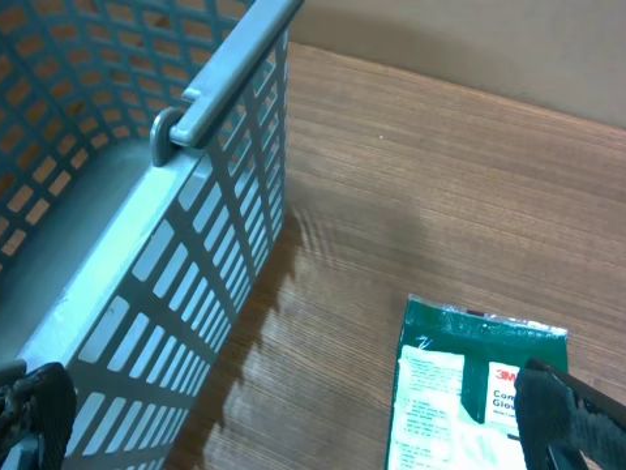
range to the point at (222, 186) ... 22 centimeters
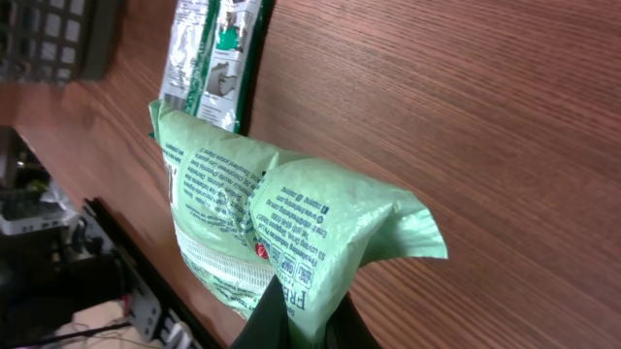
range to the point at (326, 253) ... 7 centimeters
